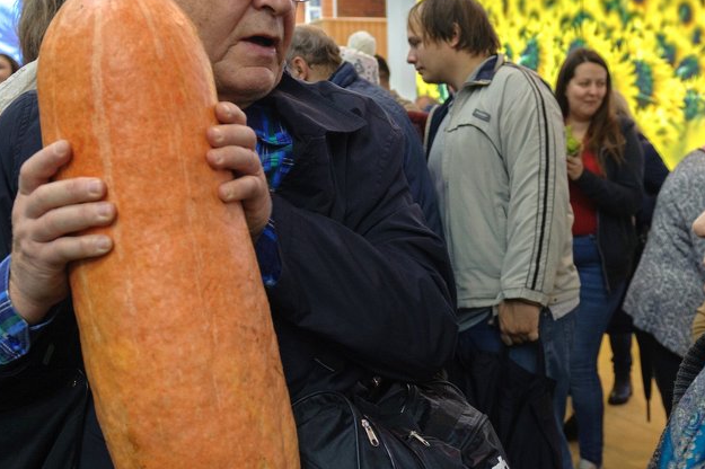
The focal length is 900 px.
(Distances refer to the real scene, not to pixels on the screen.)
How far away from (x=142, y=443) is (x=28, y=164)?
310mm

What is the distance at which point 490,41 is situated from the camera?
3254 mm

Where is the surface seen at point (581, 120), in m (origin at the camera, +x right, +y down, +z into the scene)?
(1.04, -0.52, 4.08)

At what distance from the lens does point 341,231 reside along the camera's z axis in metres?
1.19

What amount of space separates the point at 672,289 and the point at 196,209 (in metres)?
2.60

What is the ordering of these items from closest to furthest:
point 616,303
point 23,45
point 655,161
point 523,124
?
1. point 23,45
2. point 523,124
3. point 616,303
4. point 655,161

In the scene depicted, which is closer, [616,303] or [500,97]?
[500,97]

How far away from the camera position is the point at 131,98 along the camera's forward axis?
37.0 inches

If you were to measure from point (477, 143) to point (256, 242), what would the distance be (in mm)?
2000

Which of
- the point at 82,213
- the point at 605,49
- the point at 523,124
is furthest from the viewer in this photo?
the point at 605,49

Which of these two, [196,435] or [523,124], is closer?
[196,435]

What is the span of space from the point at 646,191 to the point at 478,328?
211 centimetres

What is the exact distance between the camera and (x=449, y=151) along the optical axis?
3.08 metres

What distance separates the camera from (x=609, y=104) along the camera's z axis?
13.4 feet

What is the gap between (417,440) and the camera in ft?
3.87

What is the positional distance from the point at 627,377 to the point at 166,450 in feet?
15.0

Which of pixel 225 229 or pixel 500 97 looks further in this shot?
pixel 500 97

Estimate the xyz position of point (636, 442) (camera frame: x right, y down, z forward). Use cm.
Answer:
(137, 100, 435)

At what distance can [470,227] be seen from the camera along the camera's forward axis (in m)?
3.01

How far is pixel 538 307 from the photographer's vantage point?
9.69 ft

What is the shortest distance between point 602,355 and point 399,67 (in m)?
4.82

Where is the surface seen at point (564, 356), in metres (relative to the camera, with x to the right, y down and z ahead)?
(0.77, 0.44, 3.29)

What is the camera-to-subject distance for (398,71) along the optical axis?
32.7ft
